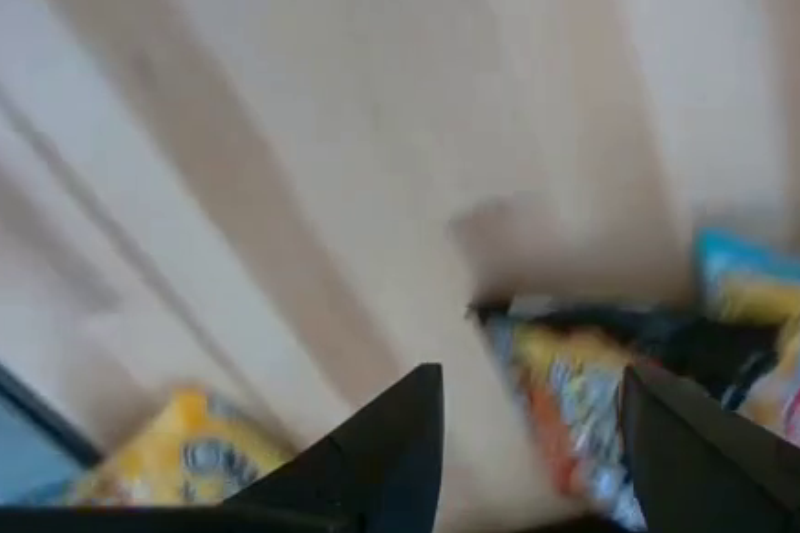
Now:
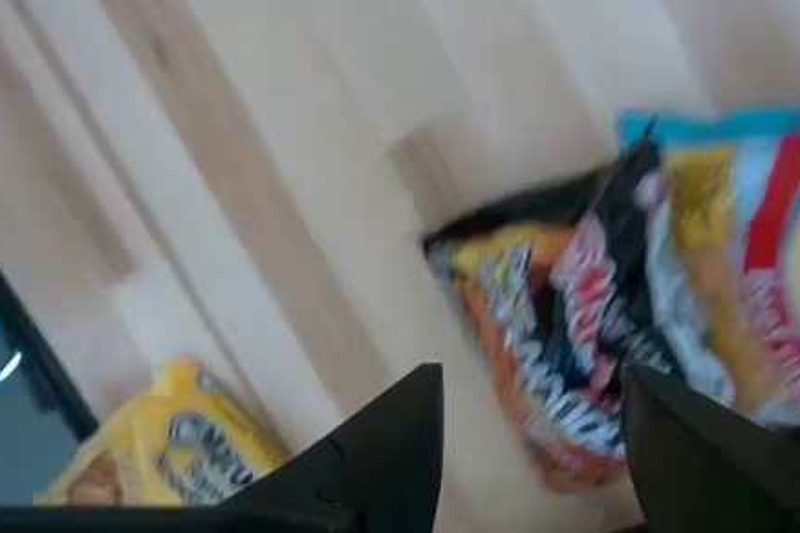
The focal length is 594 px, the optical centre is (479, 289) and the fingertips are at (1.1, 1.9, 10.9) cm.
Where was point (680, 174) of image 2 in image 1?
[754, 298]
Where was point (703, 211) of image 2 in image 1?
[771, 342]
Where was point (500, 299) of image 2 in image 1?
[574, 408]
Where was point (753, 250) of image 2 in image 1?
out of view
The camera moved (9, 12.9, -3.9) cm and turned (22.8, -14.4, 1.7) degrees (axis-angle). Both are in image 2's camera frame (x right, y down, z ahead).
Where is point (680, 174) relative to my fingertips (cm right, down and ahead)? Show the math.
Match in image 1: (754, 298)
Lens distortion: small
With the camera's turn undone = (754, 298) rotated by (-22.8, 14.4, -1.7) degrees = (1012, 563)
Disparity in y = 563 − 174 = 389 px
Pixels from centre = 563 − 289 = 274 px
Depth = (focal length × move down − pixels from centre × move ahead) ÷ disparity = (594 × 12.9 − 274 × (-3.9)) ÷ 389 = (7662.6 − (-1068.6)) ÷ 389 = 8731.2 ÷ 389 = 22.4 cm
Right of the camera = (x − centre x) × depth ÷ focal length = (680 − 479) × 22.4 ÷ 594 = 7.6 cm
Down from the camera = (y − centre y) × depth ÷ focal length = (174 − 289) × 22.4 ÷ 594 = -4.3 cm
From the fingertips = (right, down, depth) − fingertips = (7.6, -4.3, 22.4) − (1.1, 1.9, 10.9) = (6.5, -6.2, 11.5) cm
If I closed now, would that point be between the fingertips? no
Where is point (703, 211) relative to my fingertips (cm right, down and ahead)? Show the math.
Match in image 1: (771, 342)
Lens distortion: small
With the camera's turn undone = (771, 342) rotated by (-22.8, 14.4, -1.7) degrees = (1058, 629)
Disparity in y = 629 − 211 = 418 px
Pixels from centre = 629 − 289 = 340 px
Depth = (focal length × move down − pixels from centre × move ahead) ÷ disparity = (594 × 12.9 − 340 × (-3.9)) ÷ 418 = (7662.6 − (-1326)) ÷ 418 = 8988.6 ÷ 418 = 21.5 cm
Right of the camera = (x − centre x) × depth ÷ focal length = (703 − 479) × 21.5 ÷ 594 = 8.1 cm
Down from the camera = (y − centre y) × depth ÷ focal length = (211 − 289) × 21.5 ÷ 594 = -2.8 cm
From the fingertips = (right, down, depth) − fingertips = (8.1, -2.8, 21.5) − (1.1, 1.9, 10.9) = (7.0, -4.7, 10.6) cm
If I closed now, would that point be between the fingertips? no
